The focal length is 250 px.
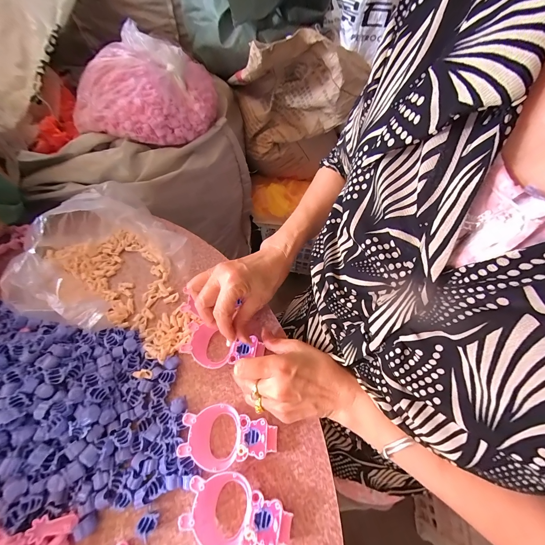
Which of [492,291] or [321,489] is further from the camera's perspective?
[321,489]

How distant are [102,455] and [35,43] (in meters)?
0.877

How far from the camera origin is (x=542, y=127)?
11.4 centimetres

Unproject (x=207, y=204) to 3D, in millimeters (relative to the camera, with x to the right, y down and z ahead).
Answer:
(-163, -170, 621)

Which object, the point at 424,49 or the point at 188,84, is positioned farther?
the point at 188,84

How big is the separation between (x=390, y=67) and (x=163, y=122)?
1.509ft

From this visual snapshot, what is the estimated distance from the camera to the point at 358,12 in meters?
0.517

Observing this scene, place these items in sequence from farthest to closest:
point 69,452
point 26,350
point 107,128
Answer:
point 107,128
point 26,350
point 69,452

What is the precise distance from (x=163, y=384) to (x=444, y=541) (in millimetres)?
888

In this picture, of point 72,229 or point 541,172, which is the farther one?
point 72,229

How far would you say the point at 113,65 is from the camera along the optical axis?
1.768 feet

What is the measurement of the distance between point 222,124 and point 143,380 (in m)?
0.570

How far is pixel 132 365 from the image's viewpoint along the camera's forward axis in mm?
317

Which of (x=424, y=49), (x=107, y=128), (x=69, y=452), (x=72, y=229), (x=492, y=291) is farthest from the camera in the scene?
(x=107, y=128)

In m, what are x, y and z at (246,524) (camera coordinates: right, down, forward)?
(-0.026, 0.247, 0.244)

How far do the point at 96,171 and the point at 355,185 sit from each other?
0.498 meters

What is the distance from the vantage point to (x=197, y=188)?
0.563 m

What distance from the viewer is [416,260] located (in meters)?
0.171

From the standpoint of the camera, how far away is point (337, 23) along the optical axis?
57.9 cm

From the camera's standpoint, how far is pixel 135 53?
53.5 centimetres

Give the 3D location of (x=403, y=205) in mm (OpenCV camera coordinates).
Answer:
(93, -48, 177)

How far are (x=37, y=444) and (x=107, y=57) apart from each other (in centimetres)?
72.9

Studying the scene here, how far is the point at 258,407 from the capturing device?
265 mm
